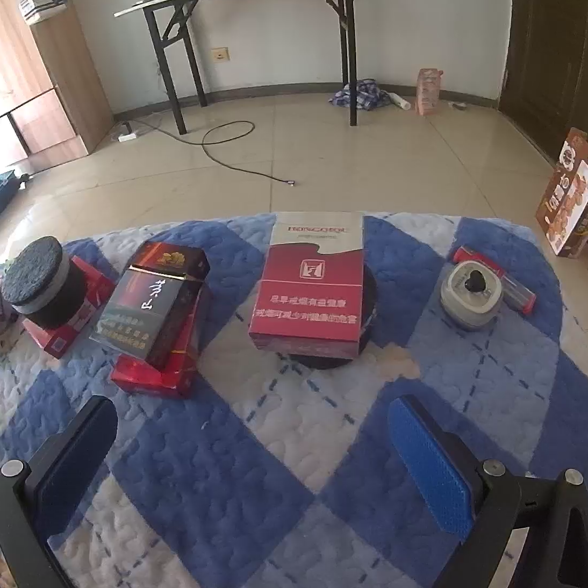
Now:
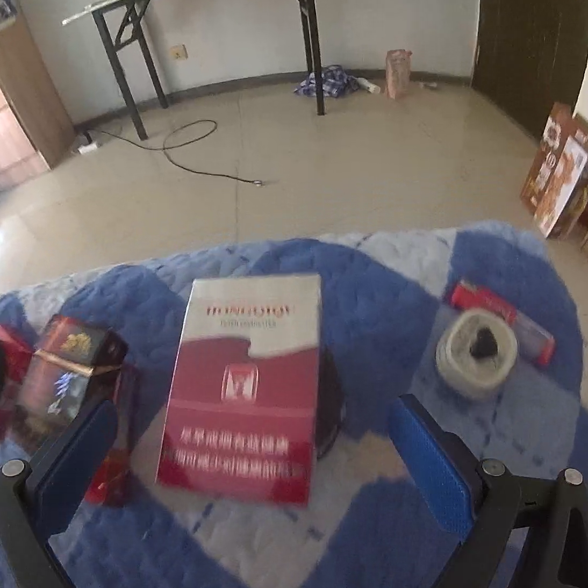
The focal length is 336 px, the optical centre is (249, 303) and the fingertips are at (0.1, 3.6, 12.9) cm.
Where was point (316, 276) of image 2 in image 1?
[360, 213]
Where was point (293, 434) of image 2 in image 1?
[348, 297]
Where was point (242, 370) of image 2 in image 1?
[314, 261]
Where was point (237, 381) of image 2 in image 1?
[310, 268]
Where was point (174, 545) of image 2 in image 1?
[229, 433]
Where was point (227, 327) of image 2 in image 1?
[303, 238]
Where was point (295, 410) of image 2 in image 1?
[350, 283]
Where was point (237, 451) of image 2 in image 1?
[311, 306]
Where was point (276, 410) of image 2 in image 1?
[337, 284]
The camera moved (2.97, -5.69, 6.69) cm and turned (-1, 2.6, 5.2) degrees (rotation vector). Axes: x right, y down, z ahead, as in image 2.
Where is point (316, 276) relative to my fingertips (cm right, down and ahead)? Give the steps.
Same point in image 1: (360, 213)
Lens distortion: too large to triangulate
Depth by eye ≈ 14.2 cm
Right of the camera = (x - centre x) × depth / focal length = (316 - 249) × 14.2 / 336 = 2.8 cm
Down from the camera = (y - centre y) × depth / focal length = (276 - 303) × 14.2 / 336 = -1.1 cm
From the fingertips = (right, down, depth) - fingertips = (2.8, -1.1, 14.2) - (0.1, 3.6, 12.9) = (2.7, -4.7, 1.3) cm
Between the fingers? no
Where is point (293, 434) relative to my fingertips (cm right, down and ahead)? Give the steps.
Same point in image 1: (348, 297)
Lens distortion: small
Without the rotation = (348, 297) rotated by (1, -2.6, -5.2) degrees = (331, 283)
Disparity in y = 283 - 434 = -151 px
Pixels from centre = 283 - 303 = -20 px
Depth = (focal length × move down - pixels from centre × move ahead) / disparity = (336 × (-5.69) - (-20) × 6.69) / (-151) = (-1911.84 - (-133.8)) / (-151) = -1778.04 / (-151) = 11.8 cm
Right of the camera ≈ 1.6 cm
Down from the camera ≈ 4.9 cm
From the fingertips = (right, down, depth) - fingertips = (1.6, 4.9, 11.8) - (0.1, 3.6, 12.9) = (1.5, 1.3, -1.1) cm
Between the fingers? yes
